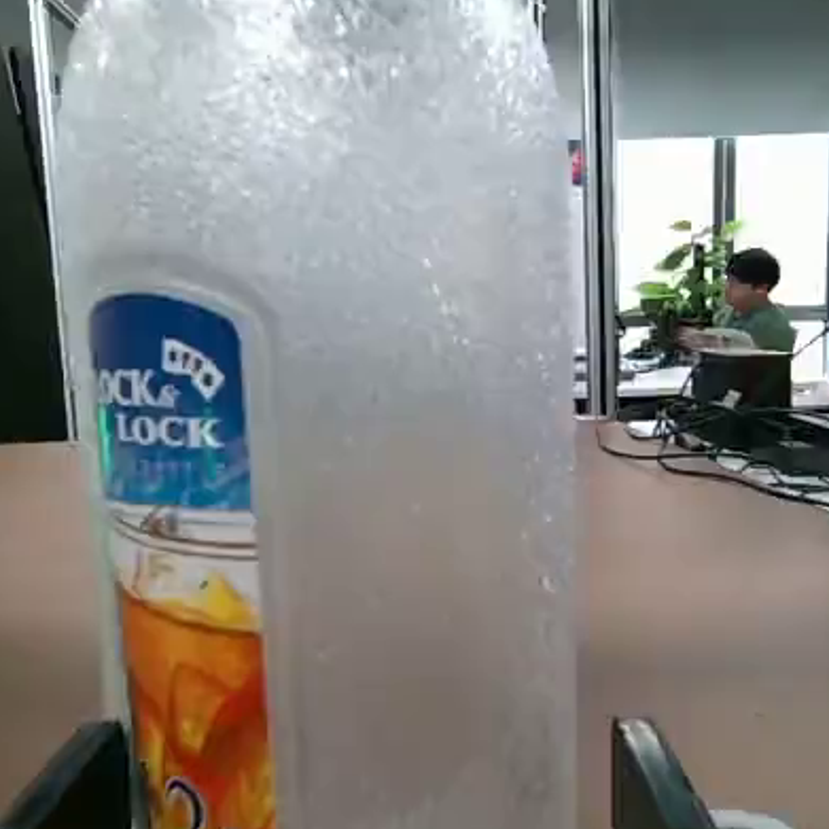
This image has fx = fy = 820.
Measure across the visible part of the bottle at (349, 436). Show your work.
Physical size ≈ 8.0 cm
Endpoints: (85, 439), (571, 435)
Size in the image = √((571 - 85)² + (439 - 435)²) = 486 px
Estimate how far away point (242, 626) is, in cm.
12.2
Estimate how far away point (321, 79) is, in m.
0.115
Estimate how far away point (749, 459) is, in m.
0.949
